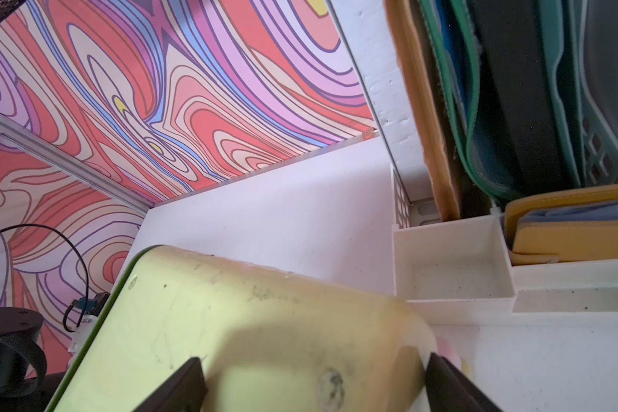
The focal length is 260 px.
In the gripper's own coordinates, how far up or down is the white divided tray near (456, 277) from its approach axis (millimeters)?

Move 79 millimetres down.

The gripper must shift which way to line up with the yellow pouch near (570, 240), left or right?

Pretty sure it's right.

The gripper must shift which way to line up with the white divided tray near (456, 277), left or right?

Pretty sure it's right.

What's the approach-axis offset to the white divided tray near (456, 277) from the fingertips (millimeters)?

Something like 161 millimetres.

